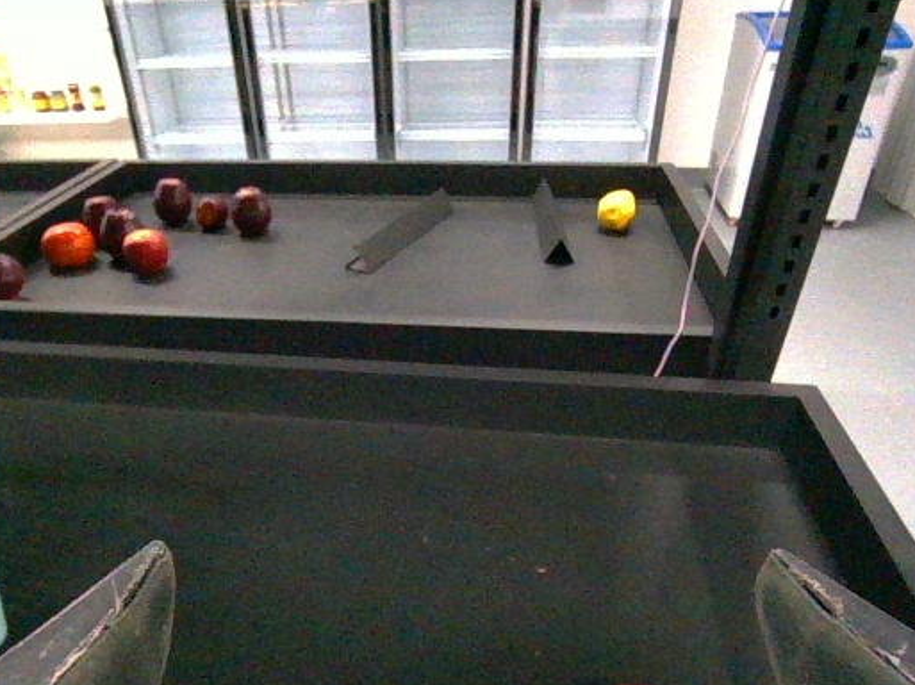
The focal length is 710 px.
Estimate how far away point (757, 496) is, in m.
0.716
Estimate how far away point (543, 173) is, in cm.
146.8
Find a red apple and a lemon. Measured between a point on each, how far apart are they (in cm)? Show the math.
Red apple: pixel (147, 245), depth ≈ 120.6 cm
Lemon: pixel (618, 204), depth ≈ 130.4 cm
Difference in the image plane ≈ 83.7 cm
Depth difference = 130.4 - 120.6 = 9.8 cm
Total distance = √(difference in the image plane² + depth difference²) = √(83.7² + 9.8²) = 84.3 cm
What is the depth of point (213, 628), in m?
0.590
